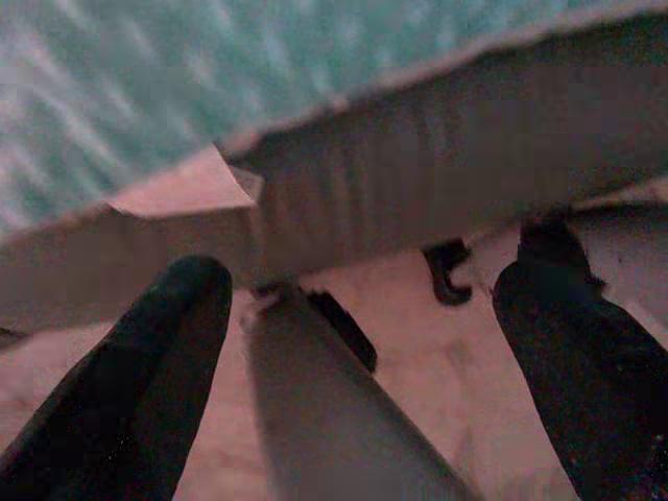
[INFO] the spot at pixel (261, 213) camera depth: 212 mm
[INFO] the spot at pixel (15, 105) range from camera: 123 mm
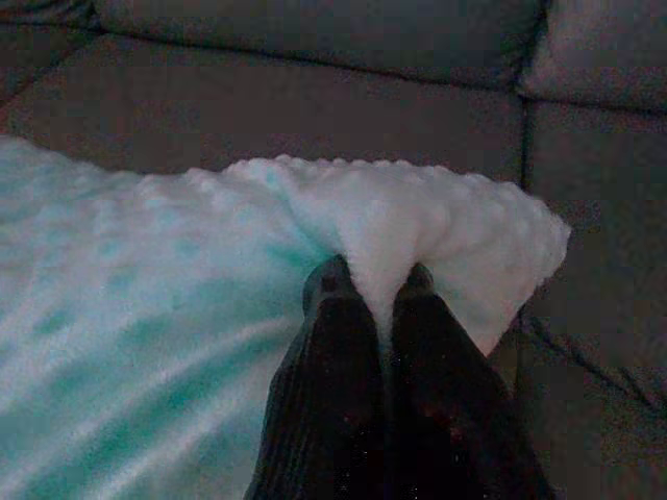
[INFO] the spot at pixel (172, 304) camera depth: 94 mm
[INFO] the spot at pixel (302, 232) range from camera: 101 mm
